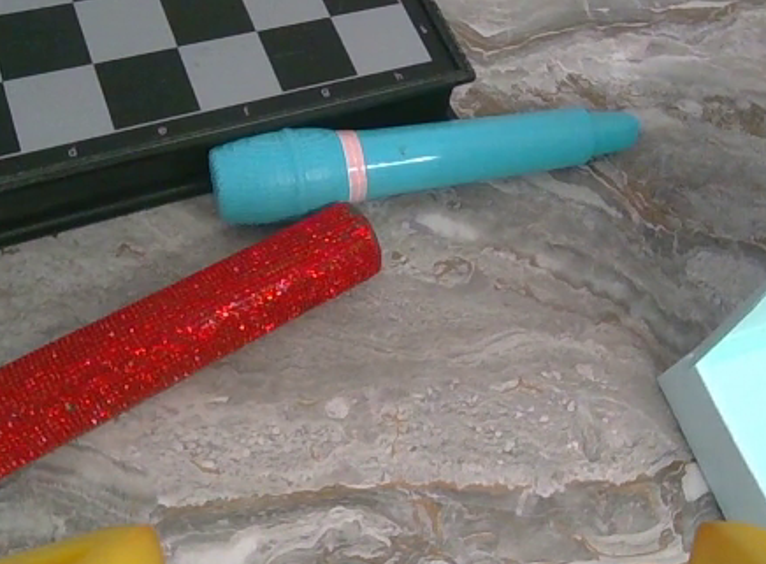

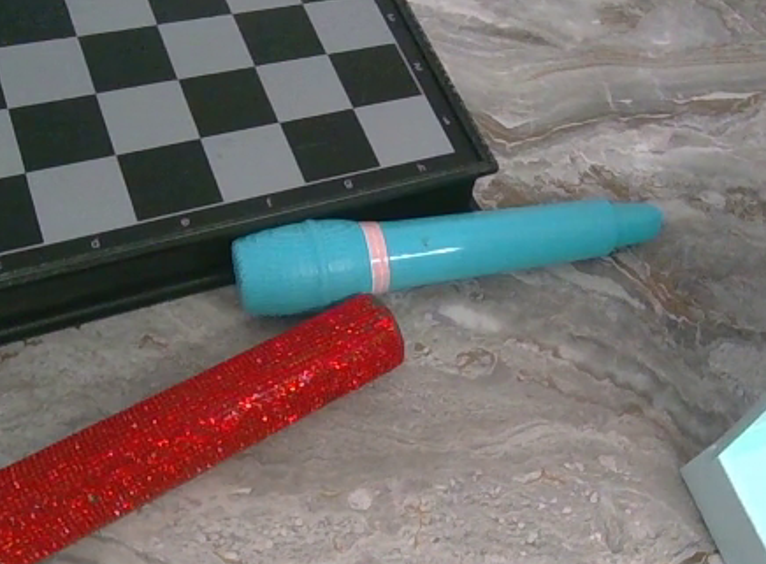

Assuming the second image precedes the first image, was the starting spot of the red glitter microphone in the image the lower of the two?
yes

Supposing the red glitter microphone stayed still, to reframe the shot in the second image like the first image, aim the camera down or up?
down

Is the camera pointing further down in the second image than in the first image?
no

